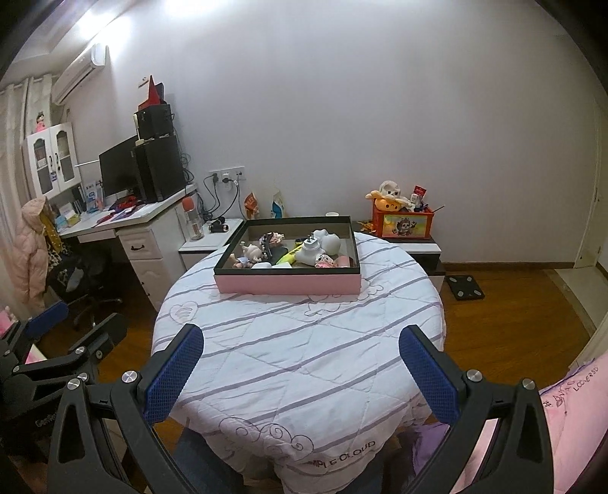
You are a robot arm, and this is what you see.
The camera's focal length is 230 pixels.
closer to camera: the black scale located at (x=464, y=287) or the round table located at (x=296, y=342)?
The round table
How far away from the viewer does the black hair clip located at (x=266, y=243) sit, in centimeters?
~56.7 cm
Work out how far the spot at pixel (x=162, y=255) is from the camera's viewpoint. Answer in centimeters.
~112.3 cm
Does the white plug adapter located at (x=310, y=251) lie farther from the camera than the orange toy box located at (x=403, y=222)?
No
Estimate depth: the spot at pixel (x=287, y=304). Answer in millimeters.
~424 mm
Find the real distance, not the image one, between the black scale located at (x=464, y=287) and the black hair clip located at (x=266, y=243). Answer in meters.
~1.494 m
